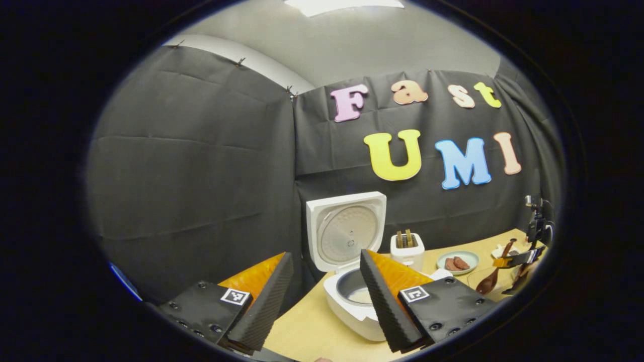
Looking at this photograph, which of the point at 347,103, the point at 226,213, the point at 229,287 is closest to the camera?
the point at 229,287

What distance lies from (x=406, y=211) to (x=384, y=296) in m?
0.854

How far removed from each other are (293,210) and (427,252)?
2.928 feet

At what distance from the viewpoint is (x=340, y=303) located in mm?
294

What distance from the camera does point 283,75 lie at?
2.292 metres

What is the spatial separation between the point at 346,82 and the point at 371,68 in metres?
1.851

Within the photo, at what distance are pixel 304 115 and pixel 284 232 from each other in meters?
1.058

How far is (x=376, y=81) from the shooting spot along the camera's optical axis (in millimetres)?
985

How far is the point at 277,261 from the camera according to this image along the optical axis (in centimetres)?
12.3

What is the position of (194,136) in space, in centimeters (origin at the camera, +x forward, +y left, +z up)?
(55.6, 60.6, 25.3)

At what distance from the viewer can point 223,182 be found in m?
0.672

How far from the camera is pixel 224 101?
2.352ft

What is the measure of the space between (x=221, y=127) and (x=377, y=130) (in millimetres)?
930

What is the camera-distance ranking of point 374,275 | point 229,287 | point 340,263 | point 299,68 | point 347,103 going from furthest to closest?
point 299,68 → point 347,103 → point 340,263 → point 374,275 → point 229,287

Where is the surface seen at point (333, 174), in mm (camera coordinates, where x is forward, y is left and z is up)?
(1023, -74, 66)

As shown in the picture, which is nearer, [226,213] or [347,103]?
[226,213]

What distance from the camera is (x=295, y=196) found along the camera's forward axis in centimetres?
110.1

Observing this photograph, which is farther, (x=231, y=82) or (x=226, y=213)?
(x=231, y=82)

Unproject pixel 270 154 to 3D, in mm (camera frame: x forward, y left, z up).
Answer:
(993, 337, 215)

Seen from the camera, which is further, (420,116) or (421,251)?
(420,116)

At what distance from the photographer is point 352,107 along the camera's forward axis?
3.447 ft

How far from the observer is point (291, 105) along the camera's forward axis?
1.375m

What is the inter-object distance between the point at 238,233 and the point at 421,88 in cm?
155.4
